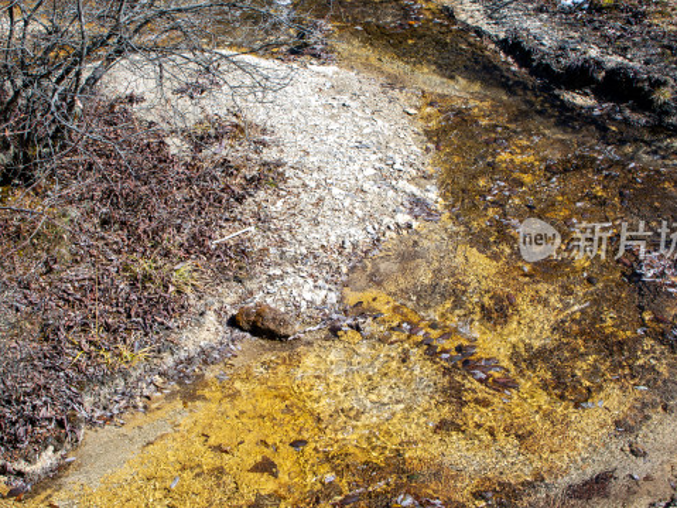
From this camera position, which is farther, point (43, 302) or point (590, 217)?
point (590, 217)

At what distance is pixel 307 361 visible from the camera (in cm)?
492

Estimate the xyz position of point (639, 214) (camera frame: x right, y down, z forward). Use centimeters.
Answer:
(254, -34, 636)

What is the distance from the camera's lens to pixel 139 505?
3.97m

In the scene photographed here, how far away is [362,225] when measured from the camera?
5980 mm

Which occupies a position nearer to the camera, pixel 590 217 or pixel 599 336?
pixel 599 336

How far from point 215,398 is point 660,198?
14.1 feet

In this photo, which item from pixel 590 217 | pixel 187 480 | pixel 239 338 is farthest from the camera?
pixel 590 217

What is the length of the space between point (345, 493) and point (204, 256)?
214cm

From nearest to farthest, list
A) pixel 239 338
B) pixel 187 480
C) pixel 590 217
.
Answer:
pixel 187 480
pixel 239 338
pixel 590 217

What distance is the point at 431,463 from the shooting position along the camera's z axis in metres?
4.34

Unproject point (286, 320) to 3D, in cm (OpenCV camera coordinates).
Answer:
(-38, 47, 505)

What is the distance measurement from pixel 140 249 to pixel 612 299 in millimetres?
3568

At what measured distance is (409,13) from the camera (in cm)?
919

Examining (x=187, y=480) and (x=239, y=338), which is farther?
(x=239, y=338)

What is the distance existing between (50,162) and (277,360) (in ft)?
8.26

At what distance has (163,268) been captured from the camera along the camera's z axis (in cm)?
516

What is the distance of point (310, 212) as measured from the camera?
5.98 metres

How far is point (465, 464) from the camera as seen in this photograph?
4.35 m

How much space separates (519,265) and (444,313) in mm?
889

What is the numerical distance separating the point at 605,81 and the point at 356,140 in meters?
2.87

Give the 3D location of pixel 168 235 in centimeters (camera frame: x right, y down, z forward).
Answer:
(-131, -14, 542)

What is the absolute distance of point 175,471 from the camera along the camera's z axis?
4.16m
